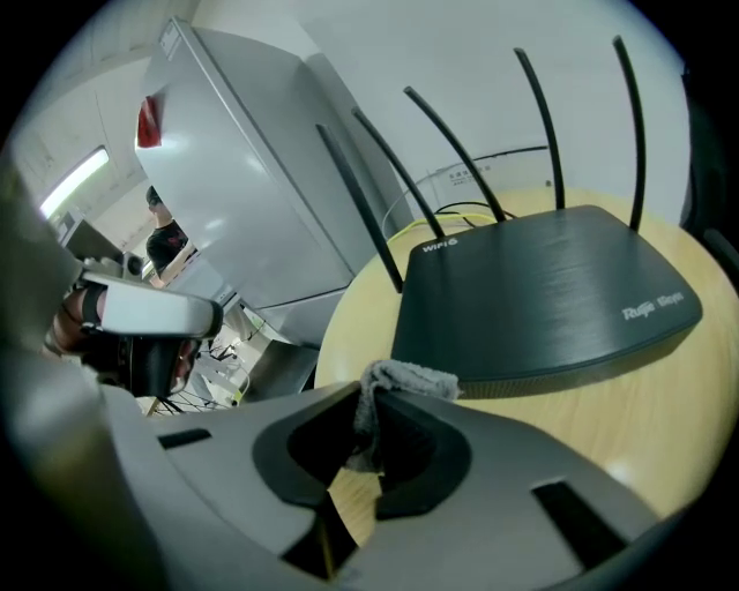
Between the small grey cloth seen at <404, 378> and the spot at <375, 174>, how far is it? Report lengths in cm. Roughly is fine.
77 cm
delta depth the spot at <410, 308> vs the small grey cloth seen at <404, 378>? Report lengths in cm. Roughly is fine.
4 cm
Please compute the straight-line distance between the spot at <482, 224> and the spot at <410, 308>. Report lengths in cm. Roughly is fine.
24 cm
